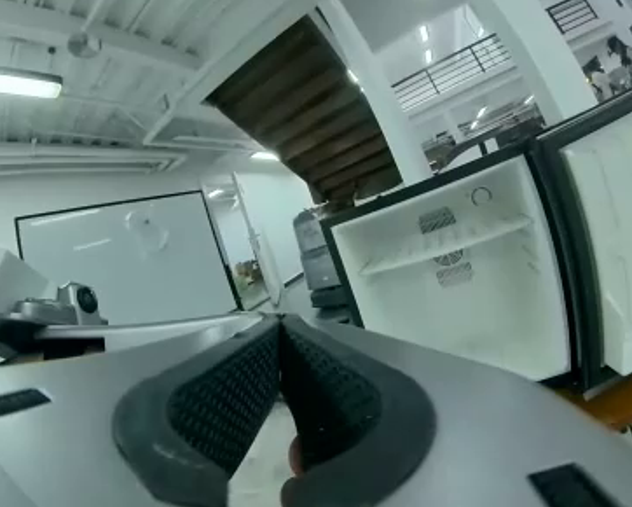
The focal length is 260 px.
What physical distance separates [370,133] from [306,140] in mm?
716

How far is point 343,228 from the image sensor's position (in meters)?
0.56

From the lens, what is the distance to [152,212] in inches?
57.14

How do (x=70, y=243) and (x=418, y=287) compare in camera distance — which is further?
(x=70, y=243)

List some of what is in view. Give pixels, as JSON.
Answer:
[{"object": "shelf", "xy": [465, 243]}]

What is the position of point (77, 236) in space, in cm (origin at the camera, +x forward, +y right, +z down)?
(112.7, -130.0, -1.8)

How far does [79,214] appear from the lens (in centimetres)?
113.6

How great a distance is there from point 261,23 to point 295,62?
686 mm

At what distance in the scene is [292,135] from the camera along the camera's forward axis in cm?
264.2

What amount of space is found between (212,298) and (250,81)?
1.94 meters

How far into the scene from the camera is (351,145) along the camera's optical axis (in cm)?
273.7

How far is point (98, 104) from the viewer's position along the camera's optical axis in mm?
1601

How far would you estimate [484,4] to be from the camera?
88.4cm

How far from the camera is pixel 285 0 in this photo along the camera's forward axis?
3.945 ft

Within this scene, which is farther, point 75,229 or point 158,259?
point 158,259

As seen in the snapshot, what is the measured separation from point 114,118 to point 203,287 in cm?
202.1

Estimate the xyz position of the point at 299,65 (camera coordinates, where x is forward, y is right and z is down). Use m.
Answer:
(1.989, -0.113, -1.684)

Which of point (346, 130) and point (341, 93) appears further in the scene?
point (346, 130)
